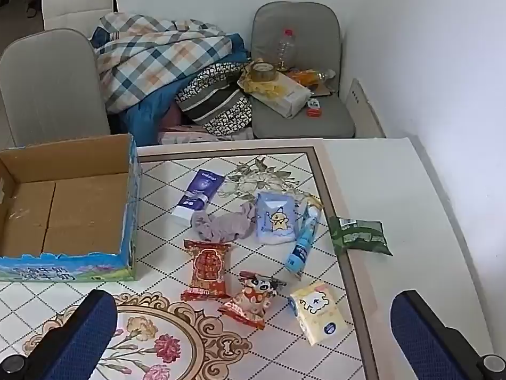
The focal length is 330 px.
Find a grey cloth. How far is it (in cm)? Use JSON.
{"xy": [222, 223], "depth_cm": 56.1}
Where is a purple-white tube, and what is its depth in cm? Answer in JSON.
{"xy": [201, 191], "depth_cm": 62.9}
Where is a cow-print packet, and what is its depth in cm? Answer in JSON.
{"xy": [254, 298], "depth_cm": 48.5}
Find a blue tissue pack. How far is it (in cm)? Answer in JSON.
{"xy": [275, 218], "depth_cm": 58.5}
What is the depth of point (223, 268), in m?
0.526
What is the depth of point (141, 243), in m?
0.563
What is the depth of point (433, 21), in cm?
66.6
